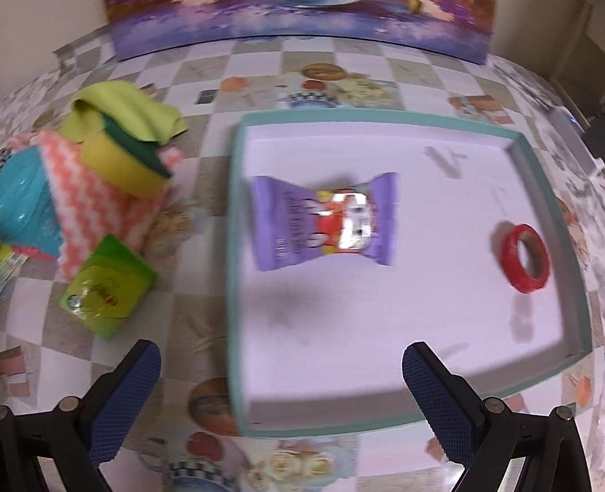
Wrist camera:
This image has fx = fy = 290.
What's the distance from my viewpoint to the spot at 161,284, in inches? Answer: The spot at 161,284 sits about 8 in away.
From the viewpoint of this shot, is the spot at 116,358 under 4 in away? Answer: No
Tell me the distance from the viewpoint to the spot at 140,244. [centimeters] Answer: About 20 cm.
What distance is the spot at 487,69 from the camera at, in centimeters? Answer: I'd estimate 33 cm.
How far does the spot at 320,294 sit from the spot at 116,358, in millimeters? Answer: Roughly 156 mm in a straight line.
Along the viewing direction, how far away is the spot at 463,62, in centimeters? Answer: Around 32 cm.
